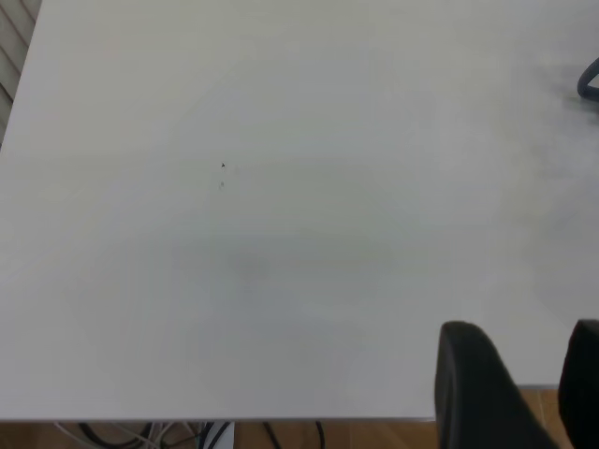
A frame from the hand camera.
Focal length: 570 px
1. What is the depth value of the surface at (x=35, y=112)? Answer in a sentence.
I'd say 22.6 inches.
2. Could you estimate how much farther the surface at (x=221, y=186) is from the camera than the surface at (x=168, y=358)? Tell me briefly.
Close to 2.9 inches.
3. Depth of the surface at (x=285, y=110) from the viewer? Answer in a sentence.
It's about 22.7 inches away.
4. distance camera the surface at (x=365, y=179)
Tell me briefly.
Looks like 21.2 inches.
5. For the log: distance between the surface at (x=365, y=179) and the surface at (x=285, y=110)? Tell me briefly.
4.4 inches
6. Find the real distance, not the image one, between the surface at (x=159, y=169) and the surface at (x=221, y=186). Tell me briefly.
Approximately 2.5 inches.
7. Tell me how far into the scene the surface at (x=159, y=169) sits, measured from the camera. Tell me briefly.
21.4 inches.
